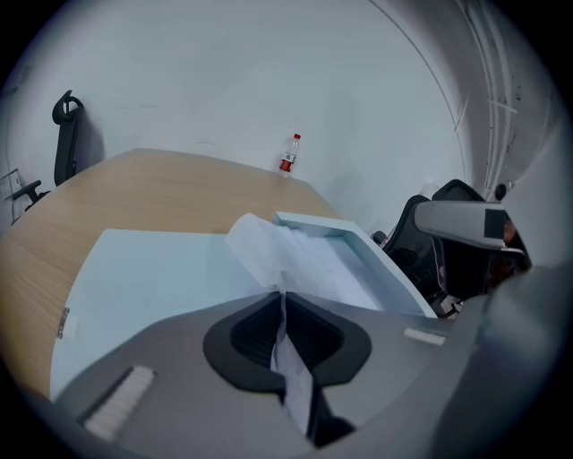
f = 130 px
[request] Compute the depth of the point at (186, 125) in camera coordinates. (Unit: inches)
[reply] 18.5 in
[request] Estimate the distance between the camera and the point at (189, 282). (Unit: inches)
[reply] 5.6 in
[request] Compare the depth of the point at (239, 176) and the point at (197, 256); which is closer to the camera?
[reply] The point at (197, 256)
